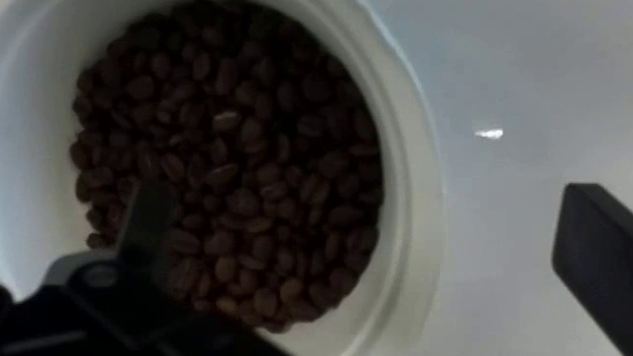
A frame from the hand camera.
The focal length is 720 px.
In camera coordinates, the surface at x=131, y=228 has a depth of 130 mm.
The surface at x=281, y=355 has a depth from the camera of 92 mm.
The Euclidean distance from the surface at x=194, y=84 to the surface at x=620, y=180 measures 126 mm.
